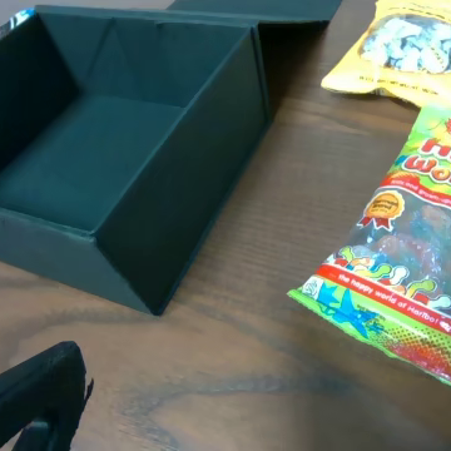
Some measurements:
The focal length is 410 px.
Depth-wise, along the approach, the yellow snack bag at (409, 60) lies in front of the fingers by twenty-six centimetres.
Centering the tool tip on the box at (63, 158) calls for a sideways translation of eighteen centimetres to the left.
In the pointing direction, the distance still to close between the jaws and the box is twenty-five centimetres.
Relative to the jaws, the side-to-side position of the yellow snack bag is ten centimetres to the right.
